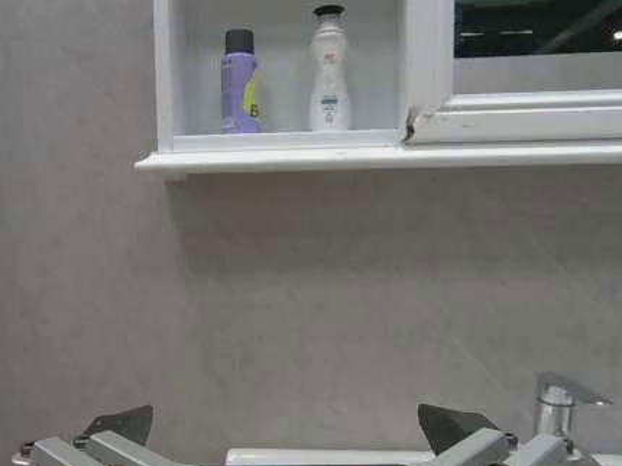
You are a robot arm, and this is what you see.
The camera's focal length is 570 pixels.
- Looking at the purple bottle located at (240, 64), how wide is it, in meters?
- 0.042 meters
